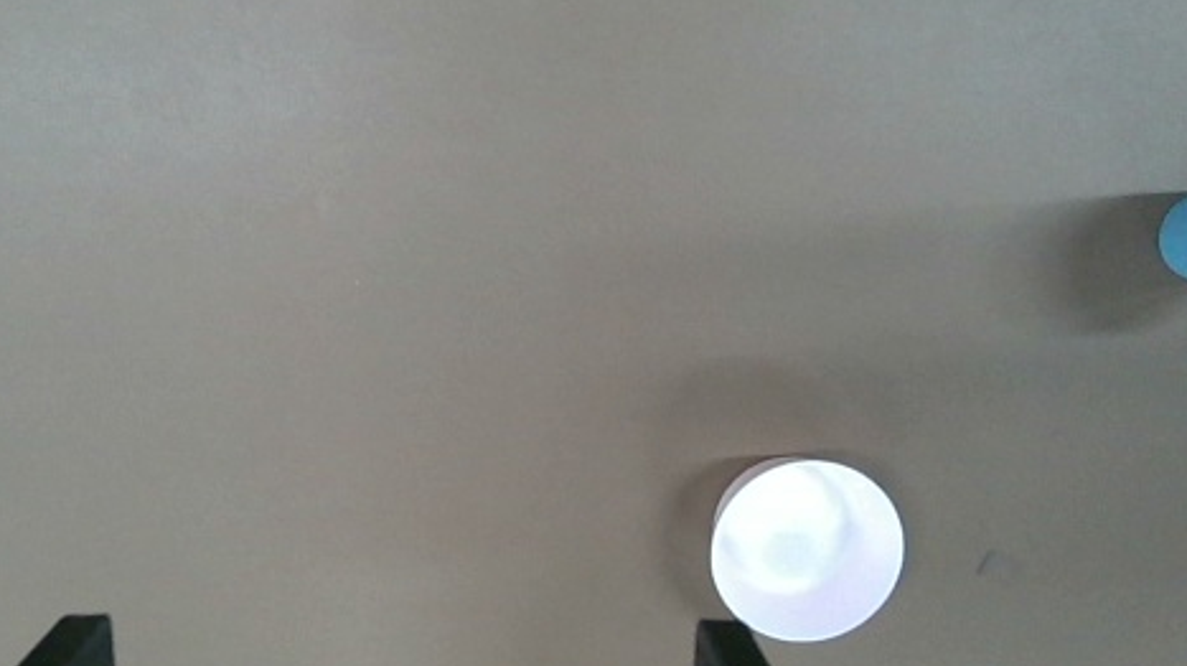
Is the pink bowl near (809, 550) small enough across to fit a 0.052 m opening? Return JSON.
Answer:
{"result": false}
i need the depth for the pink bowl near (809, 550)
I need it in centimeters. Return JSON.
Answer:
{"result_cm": 64.4}
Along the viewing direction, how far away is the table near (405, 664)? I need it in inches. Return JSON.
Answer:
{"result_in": 26.6}
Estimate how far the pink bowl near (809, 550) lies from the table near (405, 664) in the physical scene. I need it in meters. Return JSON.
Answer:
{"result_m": 0.283}
